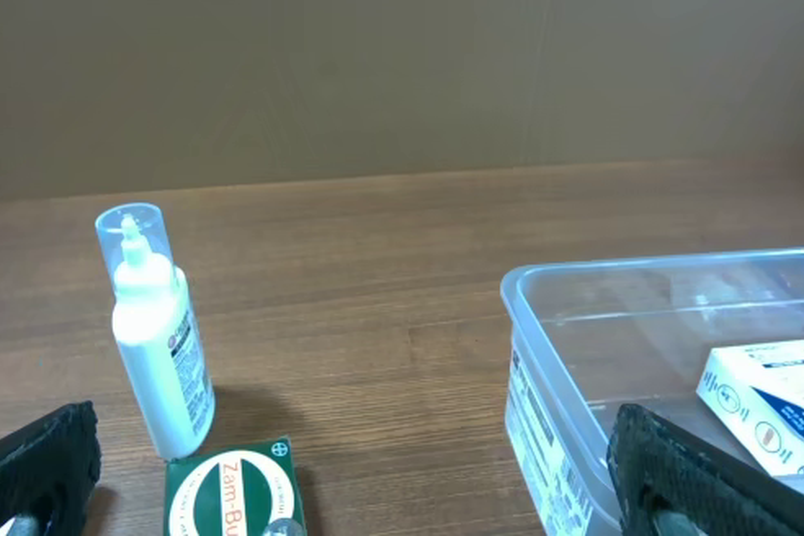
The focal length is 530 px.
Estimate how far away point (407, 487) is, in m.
0.274
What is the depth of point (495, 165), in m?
0.635
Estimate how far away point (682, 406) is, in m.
0.315
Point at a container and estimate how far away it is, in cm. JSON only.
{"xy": [623, 322], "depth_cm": 29.0}
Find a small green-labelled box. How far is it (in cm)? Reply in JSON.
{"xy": [234, 497], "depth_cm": 24.1}
